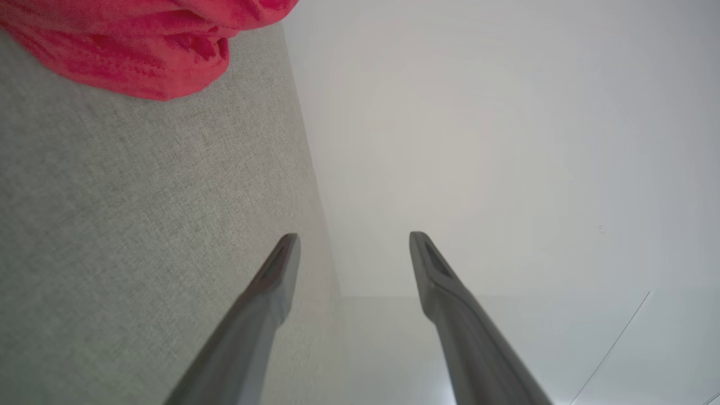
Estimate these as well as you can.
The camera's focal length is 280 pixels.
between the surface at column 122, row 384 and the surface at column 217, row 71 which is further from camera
the surface at column 217, row 71
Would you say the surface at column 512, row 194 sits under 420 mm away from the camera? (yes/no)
no
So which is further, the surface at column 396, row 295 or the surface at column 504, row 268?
the surface at column 396, row 295
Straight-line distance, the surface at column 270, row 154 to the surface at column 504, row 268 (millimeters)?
approximately 684 mm
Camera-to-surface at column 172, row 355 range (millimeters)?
approximately 147 mm
